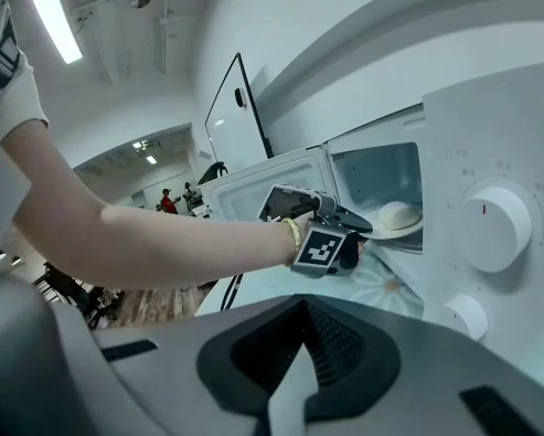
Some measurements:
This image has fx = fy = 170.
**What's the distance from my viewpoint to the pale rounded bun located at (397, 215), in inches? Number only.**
10

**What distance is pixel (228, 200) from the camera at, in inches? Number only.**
18

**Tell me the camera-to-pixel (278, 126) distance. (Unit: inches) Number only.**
46

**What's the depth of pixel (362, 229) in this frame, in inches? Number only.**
11

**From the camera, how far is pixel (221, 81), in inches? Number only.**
54

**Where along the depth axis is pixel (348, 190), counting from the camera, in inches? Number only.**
16

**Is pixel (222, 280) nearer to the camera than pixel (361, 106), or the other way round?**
pixel (222, 280)

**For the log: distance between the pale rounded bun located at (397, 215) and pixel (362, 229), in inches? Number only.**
3

